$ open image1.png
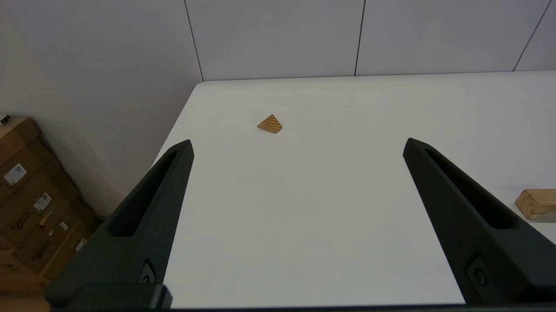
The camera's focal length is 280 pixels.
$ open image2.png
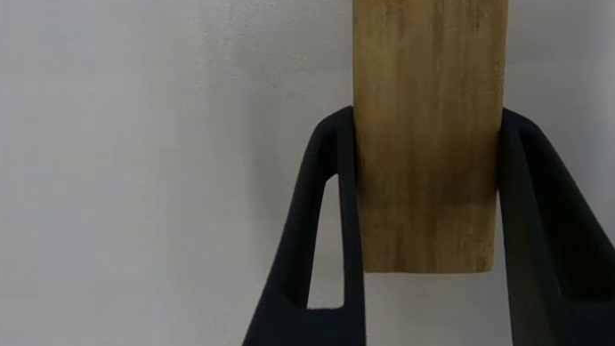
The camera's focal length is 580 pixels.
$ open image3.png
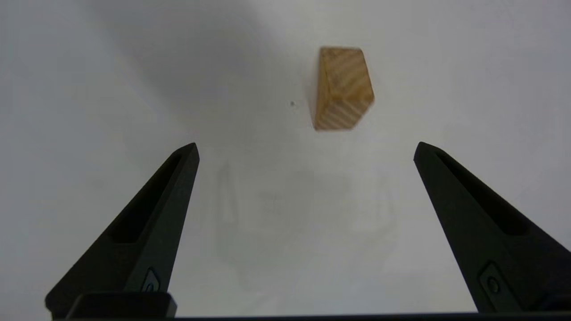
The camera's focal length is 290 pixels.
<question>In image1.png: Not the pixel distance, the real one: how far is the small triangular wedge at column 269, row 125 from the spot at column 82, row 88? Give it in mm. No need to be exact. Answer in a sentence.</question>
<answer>The spot at column 82, row 88 lies at a distance from the small triangular wedge at column 269, row 125 of about 587 mm.</answer>
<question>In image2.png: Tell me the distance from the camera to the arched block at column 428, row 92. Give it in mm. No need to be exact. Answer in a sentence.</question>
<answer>The arched block at column 428, row 92 has a depth from the camera of 106 mm.</answer>
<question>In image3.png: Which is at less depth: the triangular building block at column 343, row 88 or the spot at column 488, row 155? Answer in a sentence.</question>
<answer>The nearer to the camera, of the triangular building block at column 343, row 88 and the spot at column 488, row 155, is the triangular building block at column 343, row 88.</answer>
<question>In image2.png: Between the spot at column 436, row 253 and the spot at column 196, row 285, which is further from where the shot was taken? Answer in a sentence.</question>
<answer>Comparing how far the spot at column 196, row 285 and the spot at column 436, row 253 are from the camera, the farther is the spot at column 196, row 285.</answer>
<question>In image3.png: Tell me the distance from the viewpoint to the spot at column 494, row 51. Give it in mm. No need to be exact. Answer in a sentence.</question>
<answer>The spot at column 494, row 51 appears at a camera distance of 186 mm.</answer>
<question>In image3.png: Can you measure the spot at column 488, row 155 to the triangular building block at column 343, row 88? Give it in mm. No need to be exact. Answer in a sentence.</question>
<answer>distance from the spot at column 488, row 155 to the triangular building block at column 343, row 88 is roughly 143 mm</answer>
